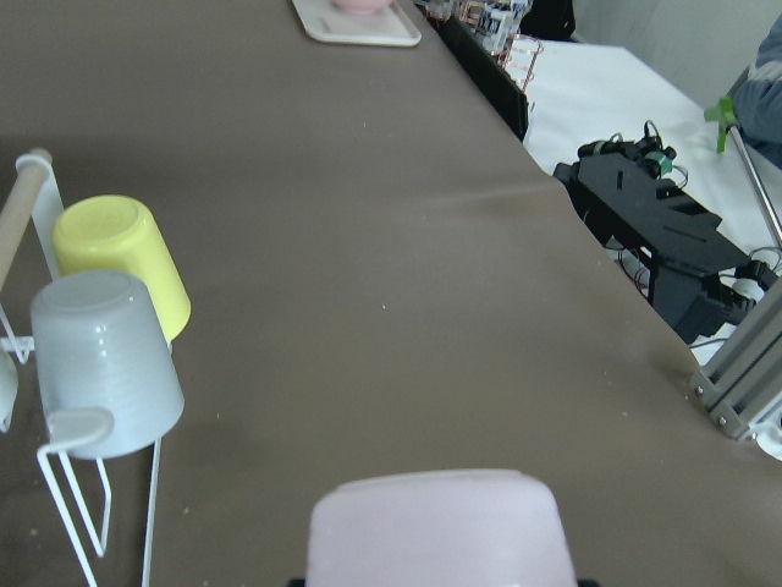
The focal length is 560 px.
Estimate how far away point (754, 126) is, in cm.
107.5
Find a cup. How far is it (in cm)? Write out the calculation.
Location: (104, 231)
Edges: (62, 214), (183, 290)
Span in pixels = sqrt((183 - 62)**2 + (290 - 214)**2) = 143 px
Physical span ~ 8.5 cm
Depth = focal length * physical span / span in pixels = 560 * 8.5 / 143 = 33.3 cm
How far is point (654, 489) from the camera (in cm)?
45.0
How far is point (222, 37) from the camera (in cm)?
94.9
